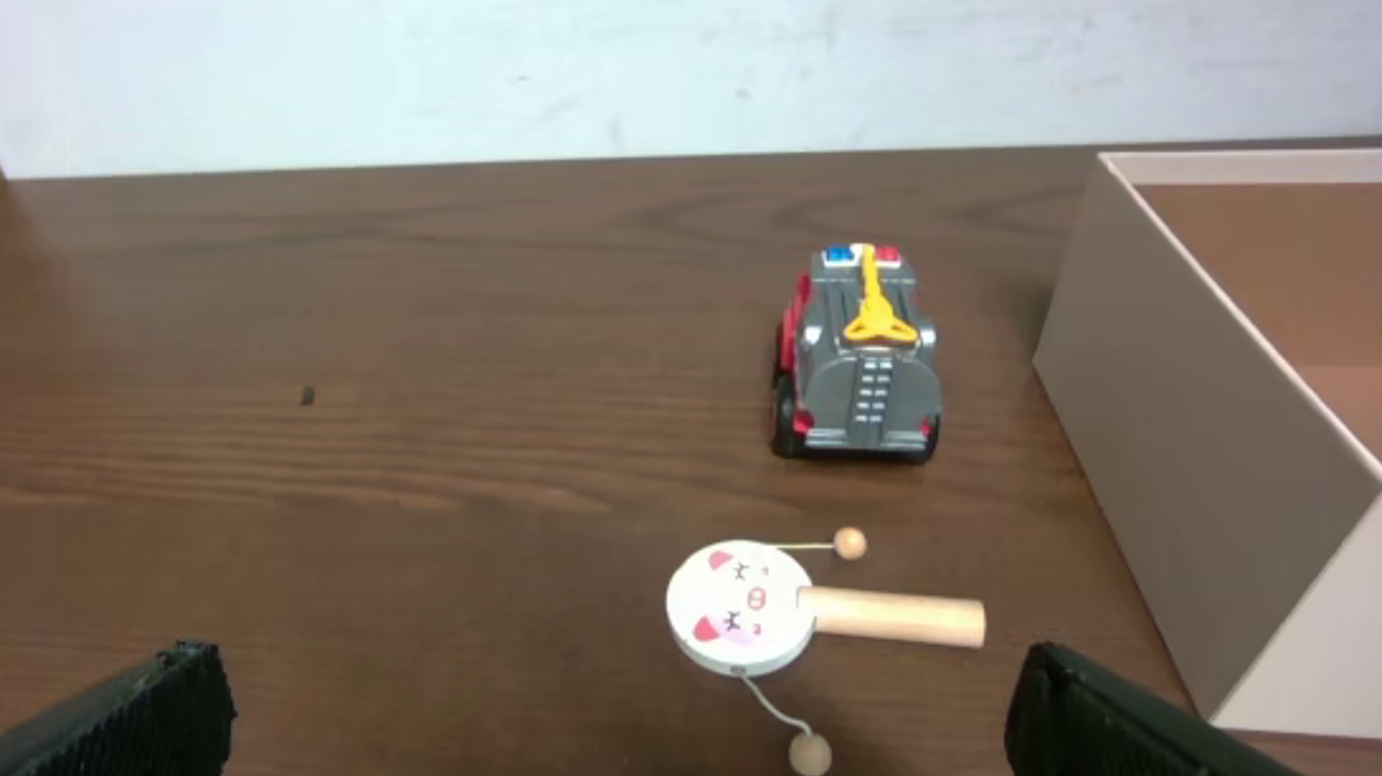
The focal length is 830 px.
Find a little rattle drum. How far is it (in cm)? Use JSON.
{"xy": [746, 604], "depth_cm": 28.1}
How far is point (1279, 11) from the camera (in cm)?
51.8
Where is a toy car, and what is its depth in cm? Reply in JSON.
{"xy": [860, 356], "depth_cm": 30.2}
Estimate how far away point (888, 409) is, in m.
0.316
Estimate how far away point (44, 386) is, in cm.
43.1
